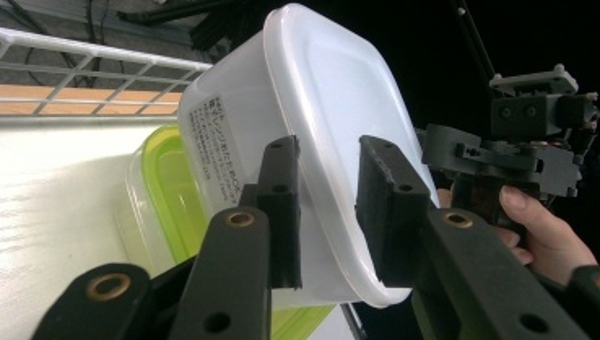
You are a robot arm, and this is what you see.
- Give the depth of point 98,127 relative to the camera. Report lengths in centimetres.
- 17.8 cm
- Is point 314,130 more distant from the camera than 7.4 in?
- No
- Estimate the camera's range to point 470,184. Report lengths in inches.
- 9.8 in
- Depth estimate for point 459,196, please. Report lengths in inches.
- 10.1 in
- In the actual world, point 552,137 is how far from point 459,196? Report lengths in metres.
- 0.080 m
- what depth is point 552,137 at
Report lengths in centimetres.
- 25.4 cm
